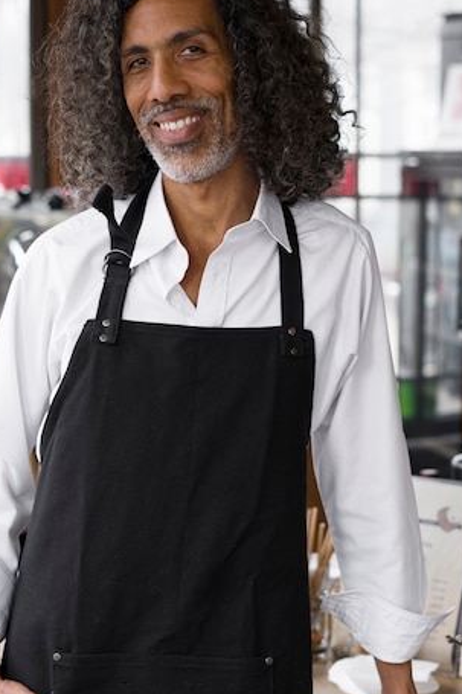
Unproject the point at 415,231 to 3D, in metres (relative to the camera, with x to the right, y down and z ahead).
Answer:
(0.82, -0.51, 6.26)

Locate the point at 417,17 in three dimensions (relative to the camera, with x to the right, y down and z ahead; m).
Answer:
(0.88, -1.57, 6.71)

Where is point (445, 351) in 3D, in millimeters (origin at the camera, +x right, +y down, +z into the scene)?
(933, 20, 6113)

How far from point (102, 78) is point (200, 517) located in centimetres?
61

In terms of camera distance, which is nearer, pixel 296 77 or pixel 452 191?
pixel 296 77

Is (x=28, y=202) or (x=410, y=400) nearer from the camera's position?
(x=28, y=202)

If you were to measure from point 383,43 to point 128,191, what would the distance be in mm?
5058

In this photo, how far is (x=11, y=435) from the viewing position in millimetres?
1761

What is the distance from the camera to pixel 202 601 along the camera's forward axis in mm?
1659

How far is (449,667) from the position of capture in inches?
86.2

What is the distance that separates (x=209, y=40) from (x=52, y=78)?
0.33 m

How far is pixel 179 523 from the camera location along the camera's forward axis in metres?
1.66

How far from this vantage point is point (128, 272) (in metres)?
1.72

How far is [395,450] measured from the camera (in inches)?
69.9

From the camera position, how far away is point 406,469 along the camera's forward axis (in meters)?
1.79

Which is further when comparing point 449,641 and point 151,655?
point 449,641

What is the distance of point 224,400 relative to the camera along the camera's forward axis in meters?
1.67

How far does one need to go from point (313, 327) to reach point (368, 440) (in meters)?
0.17

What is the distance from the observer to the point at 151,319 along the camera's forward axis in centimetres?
171

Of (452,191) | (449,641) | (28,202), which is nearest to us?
(449,641)

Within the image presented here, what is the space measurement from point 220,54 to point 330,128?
201mm

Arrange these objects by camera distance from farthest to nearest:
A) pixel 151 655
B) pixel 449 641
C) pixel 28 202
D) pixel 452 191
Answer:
pixel 452 191 > pixel 28 202 > pixel 449 641 > pixel 151 655

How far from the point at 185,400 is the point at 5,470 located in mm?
264
